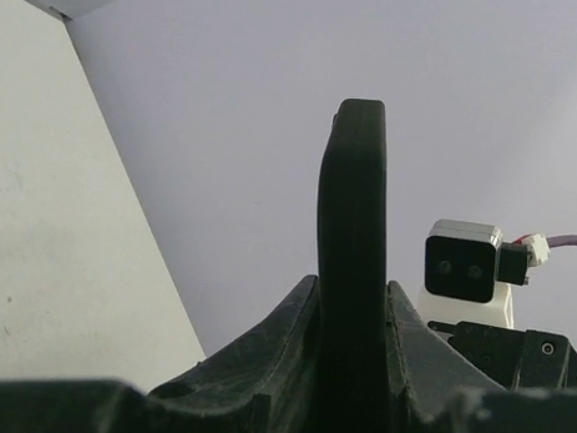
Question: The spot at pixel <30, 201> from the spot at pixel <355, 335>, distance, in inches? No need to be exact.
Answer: 21

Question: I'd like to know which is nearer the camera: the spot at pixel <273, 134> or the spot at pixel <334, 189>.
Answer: spot at pixel <334, 189>

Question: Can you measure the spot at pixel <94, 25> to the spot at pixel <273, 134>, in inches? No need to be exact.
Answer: 12

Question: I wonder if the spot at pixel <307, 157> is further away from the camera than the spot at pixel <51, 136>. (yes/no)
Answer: Yes.

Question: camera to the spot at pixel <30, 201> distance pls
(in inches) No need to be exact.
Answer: 22

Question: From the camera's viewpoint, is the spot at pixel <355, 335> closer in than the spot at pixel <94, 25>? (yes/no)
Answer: Yes.

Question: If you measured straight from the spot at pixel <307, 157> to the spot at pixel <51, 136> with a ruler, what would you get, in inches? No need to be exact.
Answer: 13

